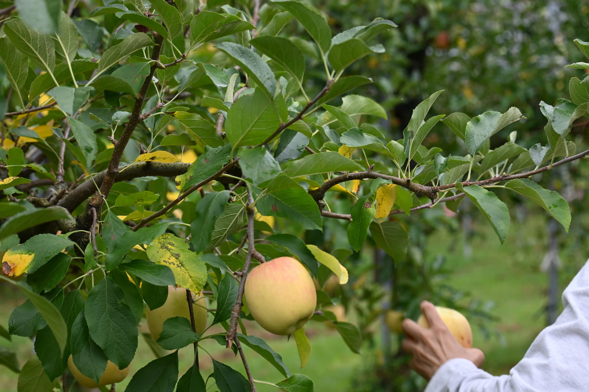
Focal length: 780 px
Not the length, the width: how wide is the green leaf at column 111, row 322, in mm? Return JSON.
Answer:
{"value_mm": 49}
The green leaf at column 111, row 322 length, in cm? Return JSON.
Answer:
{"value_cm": 9.4}
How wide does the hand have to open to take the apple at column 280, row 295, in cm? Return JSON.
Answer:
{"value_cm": 8.3}
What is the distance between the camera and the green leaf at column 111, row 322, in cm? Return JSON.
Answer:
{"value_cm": 82.2}
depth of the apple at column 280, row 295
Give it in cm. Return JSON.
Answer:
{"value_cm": 83.3}
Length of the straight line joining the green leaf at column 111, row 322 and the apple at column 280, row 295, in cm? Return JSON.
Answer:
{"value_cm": 18.0}
